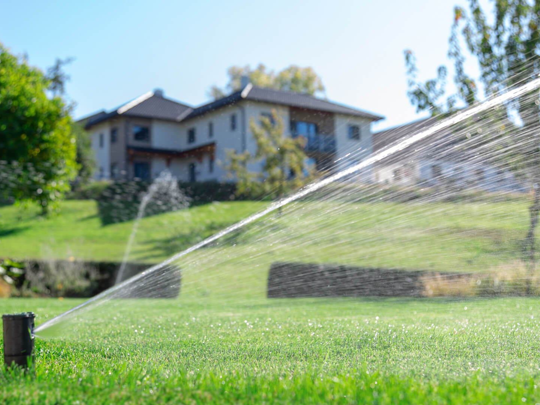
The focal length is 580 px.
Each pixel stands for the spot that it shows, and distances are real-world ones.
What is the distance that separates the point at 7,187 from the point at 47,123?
5.44 ft

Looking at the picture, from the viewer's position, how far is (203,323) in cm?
537

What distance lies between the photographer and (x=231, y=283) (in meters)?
13.8

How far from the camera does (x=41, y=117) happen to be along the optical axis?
12.9m

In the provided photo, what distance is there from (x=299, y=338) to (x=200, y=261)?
3.24 m

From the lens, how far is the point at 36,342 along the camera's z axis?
3.91m

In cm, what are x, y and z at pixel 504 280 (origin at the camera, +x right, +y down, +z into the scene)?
(355, 118, 889)

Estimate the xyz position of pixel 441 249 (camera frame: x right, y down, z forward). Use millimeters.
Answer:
(3735, 1027, 12804)

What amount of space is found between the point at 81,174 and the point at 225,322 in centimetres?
2745

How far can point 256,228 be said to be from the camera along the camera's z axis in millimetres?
7475

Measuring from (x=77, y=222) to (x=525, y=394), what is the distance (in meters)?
25.8

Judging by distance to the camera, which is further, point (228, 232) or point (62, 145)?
point (62, 145)

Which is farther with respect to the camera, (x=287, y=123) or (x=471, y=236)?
(x=287, y=123)

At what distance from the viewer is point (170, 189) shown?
29.7 m

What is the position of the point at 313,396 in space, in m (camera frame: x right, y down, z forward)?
(0.18, 0.79, 2.37)

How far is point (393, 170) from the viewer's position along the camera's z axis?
8.95 metres

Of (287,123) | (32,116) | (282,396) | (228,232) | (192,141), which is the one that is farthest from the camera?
(192,141)

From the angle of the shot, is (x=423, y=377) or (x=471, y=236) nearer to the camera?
(x=423, y=377)

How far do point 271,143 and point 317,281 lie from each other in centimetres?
1236

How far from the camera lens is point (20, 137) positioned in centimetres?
1266

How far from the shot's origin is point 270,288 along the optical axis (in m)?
10.6

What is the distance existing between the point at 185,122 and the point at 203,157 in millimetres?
3020

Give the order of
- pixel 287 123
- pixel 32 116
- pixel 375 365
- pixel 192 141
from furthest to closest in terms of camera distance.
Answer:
1. pixel 192 141
2. pixel 287 123
3. pixel 32 116
4. pixel 375 365
